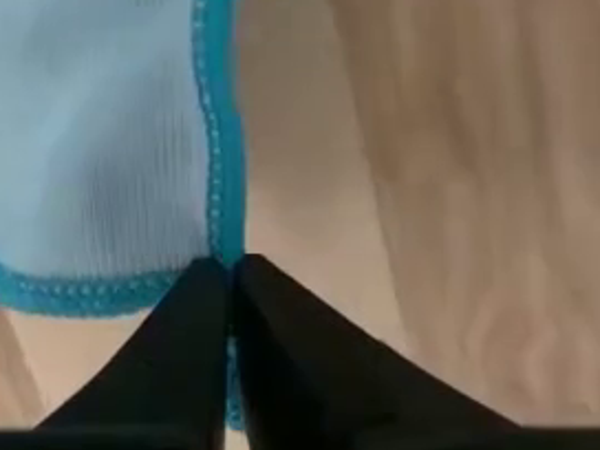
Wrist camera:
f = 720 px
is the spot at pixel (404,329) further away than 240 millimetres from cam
No
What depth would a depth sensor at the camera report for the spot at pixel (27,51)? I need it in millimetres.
126 millimetres
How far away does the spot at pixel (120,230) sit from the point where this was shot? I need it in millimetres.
132 millimetres
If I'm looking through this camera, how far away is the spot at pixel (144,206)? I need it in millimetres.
130 millimetres
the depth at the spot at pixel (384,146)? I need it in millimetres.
122 millimetres
